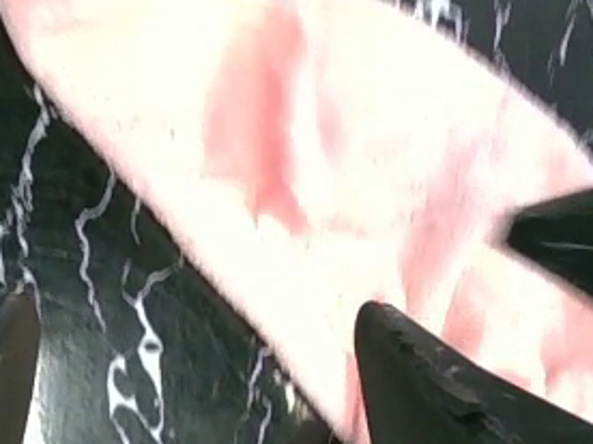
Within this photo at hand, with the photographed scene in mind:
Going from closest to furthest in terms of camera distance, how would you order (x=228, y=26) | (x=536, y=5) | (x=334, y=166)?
1. (x=228, y=26)
2. (x=334, y=166)
3. (x=536, y=5)

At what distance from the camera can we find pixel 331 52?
410mm

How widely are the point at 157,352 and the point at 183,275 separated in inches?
1.39

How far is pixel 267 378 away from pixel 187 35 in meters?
0.157

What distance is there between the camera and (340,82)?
0.415 meters

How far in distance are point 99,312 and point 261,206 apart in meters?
0.088

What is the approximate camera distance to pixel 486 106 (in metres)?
0.460

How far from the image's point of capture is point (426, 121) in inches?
17.32

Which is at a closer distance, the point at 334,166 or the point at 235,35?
the point at 235,35

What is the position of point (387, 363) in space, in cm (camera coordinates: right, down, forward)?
(1.4, 2.1, 12.9)

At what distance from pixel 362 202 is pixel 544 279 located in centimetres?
11.1

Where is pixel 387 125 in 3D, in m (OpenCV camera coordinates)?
(0.045, -0.049, 0.427)

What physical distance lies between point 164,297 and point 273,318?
0.168 feet

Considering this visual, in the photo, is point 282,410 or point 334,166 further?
point 334,166

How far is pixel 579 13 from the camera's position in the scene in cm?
50.9

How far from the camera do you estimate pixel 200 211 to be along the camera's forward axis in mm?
370

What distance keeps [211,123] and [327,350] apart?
115 millimetres

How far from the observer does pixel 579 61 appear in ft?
1.656

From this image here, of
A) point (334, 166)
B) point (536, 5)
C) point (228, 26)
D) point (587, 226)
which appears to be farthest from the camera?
point (536, 5)

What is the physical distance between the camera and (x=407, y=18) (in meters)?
0.435

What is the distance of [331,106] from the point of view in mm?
411

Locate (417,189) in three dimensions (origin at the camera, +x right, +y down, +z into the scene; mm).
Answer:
(60, -16, 433)

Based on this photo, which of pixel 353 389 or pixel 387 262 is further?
pixel 387 262
